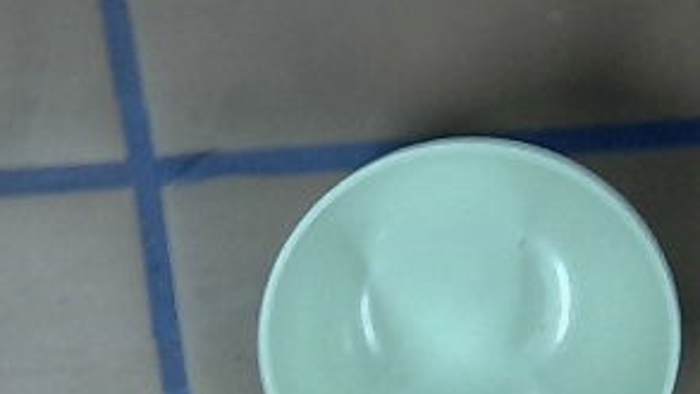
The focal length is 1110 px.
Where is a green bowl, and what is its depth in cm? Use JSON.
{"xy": [467, 323], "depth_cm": 40.9}
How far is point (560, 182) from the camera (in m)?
0.36
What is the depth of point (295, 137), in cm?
39.2
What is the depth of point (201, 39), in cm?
38.2
